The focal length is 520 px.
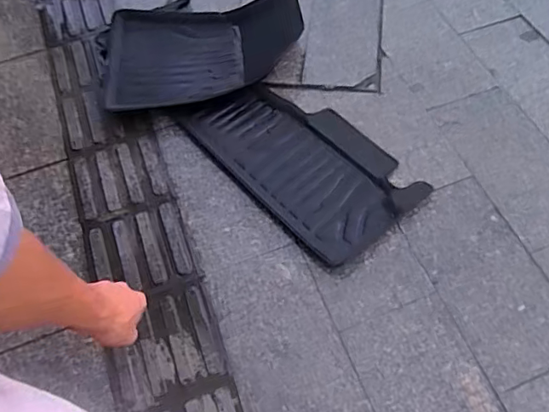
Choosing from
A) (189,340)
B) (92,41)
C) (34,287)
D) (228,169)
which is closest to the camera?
(34,287)

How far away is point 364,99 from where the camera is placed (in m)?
1.845

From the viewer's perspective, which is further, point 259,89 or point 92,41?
point 92,41

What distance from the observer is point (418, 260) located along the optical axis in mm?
1479

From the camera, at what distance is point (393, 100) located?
183.8cm

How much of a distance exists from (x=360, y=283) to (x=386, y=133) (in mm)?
569

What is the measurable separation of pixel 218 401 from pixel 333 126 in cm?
96.9

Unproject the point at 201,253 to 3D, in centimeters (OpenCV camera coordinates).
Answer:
(-22.0, 14.2, 157.2)

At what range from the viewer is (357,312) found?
4.654 feet

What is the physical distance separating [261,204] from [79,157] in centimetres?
69.9

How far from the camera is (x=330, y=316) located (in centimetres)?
142.1

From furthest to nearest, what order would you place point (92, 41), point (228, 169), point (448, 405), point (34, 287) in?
point (92, 41)
point (228, 169)
point (448, 405)
point (34, 287)

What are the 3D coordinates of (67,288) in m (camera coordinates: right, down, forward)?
(-0.189, 0.076, 0.482)

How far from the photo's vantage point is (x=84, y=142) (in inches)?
74.82

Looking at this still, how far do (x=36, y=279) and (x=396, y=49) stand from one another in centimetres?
181.1

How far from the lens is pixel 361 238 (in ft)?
5.033

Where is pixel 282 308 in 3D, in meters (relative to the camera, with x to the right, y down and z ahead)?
(0.022, 0.287, 1.448)

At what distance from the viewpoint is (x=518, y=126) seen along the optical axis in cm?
171.5

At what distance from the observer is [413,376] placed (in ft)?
4.280

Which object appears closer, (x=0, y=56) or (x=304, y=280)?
(x=304, y=280)

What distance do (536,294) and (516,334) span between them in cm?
13.7

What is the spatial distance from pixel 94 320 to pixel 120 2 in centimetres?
247.9
